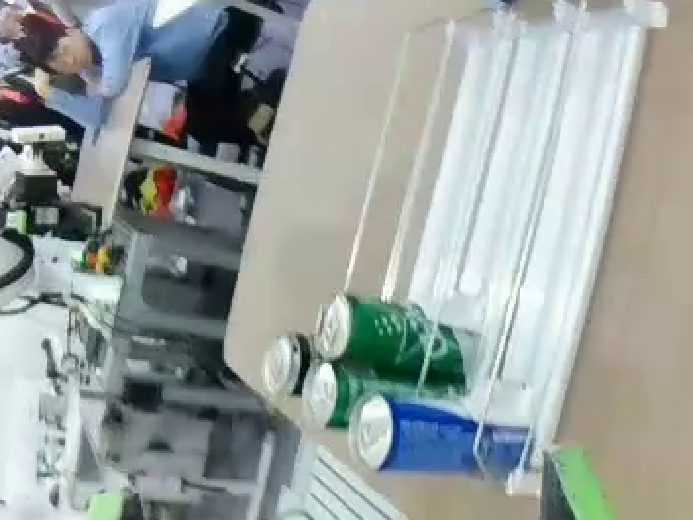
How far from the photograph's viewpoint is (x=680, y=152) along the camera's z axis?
1.494ft

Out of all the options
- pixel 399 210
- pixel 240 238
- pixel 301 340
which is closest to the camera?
pixel 301 340

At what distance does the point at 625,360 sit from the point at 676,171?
13.7 centimetres

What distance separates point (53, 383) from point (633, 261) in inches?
104.89

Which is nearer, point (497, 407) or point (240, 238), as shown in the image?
point (497, 407)

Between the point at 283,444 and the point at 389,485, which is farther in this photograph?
the point at 283,444

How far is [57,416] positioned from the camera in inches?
103.17

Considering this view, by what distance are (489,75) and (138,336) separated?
2.498 m

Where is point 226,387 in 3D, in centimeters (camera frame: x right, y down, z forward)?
(-49.4, 51.8, 286.0)

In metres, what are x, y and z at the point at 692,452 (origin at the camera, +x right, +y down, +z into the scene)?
(0.218, 0.121, 0.402)

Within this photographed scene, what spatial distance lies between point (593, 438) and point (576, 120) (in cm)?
24.8

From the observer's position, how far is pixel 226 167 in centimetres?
248.5

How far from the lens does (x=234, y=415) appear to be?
10.783ft

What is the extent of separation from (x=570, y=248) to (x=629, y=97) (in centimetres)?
12.5

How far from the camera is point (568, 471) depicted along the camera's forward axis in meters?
0.123

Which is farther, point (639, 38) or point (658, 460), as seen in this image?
point (639, 38)

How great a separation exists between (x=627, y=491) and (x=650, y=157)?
236mm

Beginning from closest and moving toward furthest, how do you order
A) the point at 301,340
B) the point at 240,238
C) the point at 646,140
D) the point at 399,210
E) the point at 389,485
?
the point at 646,140, the point at 301,340, the point at 389,485, the point at 399,210, the point at 240,238

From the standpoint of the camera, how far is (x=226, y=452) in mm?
3297

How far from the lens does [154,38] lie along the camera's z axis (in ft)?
8.108

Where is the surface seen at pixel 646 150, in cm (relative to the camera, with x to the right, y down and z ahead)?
(21.7, -8.2, 48.2)

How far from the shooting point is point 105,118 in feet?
8.923

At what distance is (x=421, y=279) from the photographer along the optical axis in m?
0.681
